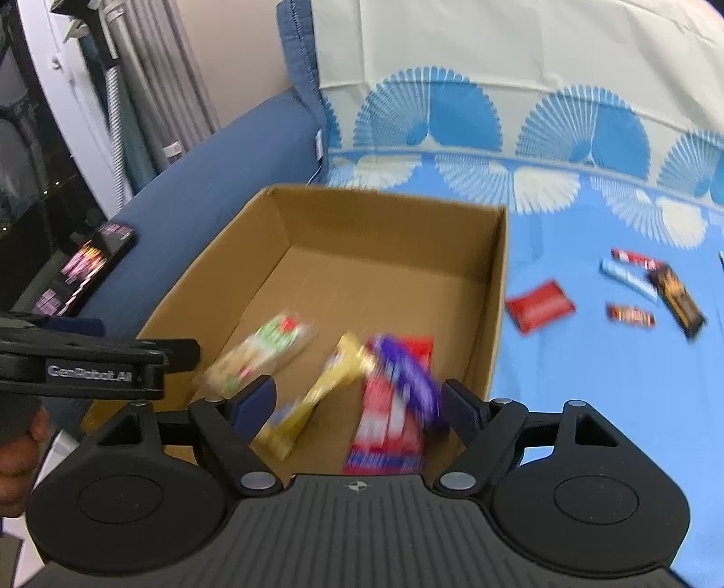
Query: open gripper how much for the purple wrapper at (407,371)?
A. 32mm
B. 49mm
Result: A.
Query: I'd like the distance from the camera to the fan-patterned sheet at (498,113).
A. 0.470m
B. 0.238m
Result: A.
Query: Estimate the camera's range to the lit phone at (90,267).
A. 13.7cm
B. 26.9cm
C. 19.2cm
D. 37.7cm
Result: B.
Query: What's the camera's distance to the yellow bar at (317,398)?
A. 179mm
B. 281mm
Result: B.
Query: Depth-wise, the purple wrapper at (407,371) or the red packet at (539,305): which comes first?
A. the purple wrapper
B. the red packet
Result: A.
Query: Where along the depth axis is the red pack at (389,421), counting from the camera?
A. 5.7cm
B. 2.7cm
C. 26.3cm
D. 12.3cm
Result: C.
